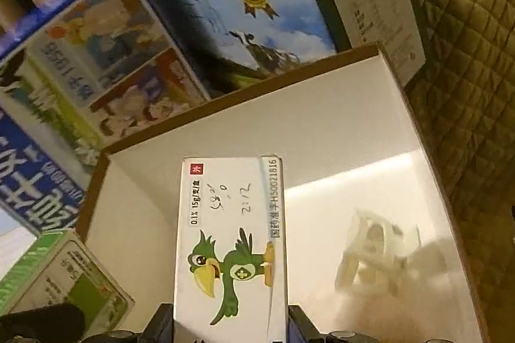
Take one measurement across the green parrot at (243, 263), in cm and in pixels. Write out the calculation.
Physical size ~ 2.6 cm
Edge pixels: (196, 282), (273, 252)
Size in the image = sqrt((273 - 196)**2 + (282 - 252)**2) = 83 px
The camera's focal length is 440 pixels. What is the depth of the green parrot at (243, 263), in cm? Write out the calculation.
Depth = focal length * physical size / size in the image = 440 * 2.6 / 83 = 13.8 cm
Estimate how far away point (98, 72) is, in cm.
43.0
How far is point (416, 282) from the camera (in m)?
0.291
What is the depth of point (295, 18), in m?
0.327
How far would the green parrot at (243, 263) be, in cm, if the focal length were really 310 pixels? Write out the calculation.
Depth = focal length * physical size / size in the image = 310 * 2.6 / 83 = 9.7 cm
